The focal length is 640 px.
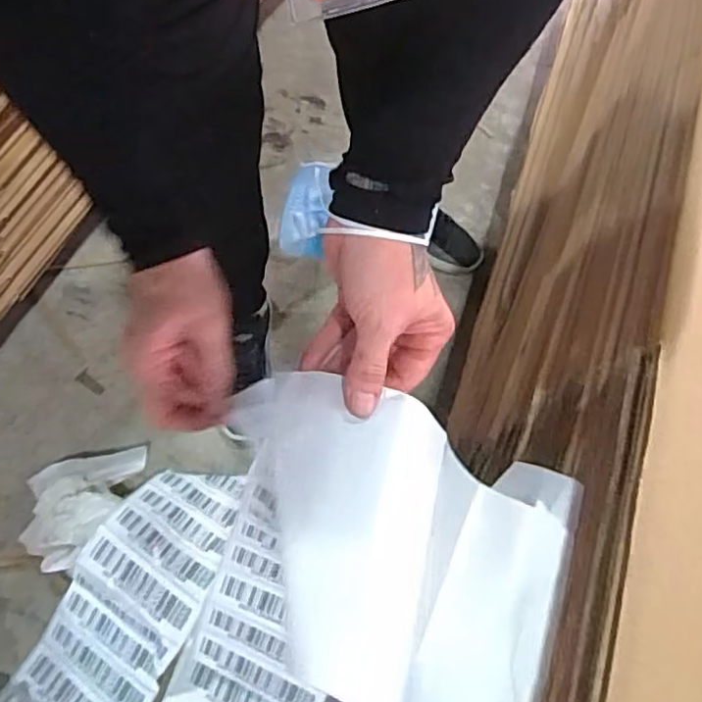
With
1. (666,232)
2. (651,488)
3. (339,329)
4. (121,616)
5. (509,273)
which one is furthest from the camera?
(509,273)

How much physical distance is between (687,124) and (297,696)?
2.315ft

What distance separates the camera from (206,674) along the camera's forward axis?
85.2 centimetres

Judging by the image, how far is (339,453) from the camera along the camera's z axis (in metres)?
0.39

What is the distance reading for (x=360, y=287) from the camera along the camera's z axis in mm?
370

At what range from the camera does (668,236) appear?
1.646 feet

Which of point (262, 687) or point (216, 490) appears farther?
point (216, 490)

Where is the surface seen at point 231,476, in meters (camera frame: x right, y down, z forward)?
(-0.175, 0.163, 0.936)

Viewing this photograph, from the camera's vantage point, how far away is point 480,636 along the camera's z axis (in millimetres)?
407

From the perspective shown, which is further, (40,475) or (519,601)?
(40,475)

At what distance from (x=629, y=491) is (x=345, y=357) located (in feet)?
0.56

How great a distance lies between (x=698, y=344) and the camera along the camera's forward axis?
43.0 centimetres

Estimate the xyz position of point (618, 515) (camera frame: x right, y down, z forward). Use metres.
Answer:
(0.140, 0.081, 0.400)

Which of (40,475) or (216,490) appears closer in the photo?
(40,475)

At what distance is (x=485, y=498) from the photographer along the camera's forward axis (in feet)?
1.46

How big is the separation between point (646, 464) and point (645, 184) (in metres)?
0.29

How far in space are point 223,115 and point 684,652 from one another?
0.50 metres

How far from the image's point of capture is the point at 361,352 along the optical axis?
0.39 m

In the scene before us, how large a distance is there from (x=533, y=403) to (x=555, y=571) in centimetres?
18.4

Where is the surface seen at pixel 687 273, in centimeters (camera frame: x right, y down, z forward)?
(21.9, -5.9, 45.7)

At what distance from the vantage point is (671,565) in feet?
1.24

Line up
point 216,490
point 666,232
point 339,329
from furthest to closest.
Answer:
point 216,490 > point 666,232 > point 339,329

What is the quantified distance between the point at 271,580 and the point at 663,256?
1.653ft
